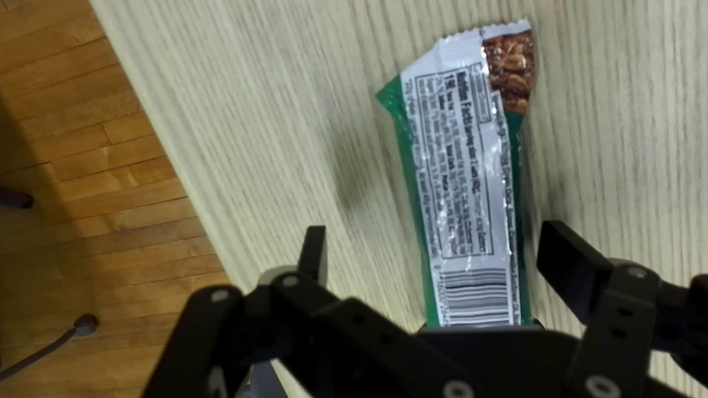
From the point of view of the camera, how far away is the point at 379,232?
182 mm

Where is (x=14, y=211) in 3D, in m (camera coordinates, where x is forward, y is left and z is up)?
(1.191, 1.013, -0.050)

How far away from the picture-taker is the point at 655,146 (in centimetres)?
14.9

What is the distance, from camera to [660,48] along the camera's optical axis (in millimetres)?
136

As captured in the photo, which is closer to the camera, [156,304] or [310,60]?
[310,60]

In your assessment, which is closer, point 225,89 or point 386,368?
point 386,368

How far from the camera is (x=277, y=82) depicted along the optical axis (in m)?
0.161

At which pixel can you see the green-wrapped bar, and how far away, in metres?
[464, 182], 0.139 metres

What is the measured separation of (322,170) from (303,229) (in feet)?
0.103

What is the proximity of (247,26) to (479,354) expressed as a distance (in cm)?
13.7

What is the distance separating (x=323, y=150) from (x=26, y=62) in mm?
1180

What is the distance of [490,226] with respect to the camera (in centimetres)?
14.5

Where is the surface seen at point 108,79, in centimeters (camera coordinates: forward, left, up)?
(97.0, 59.8, 27.5)

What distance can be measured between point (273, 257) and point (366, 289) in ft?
0.157

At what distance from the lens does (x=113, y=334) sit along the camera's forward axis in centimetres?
134.3

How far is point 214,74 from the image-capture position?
0.163 meters

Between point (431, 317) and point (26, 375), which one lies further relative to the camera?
point (26, 375)

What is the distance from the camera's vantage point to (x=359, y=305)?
0.094 metres
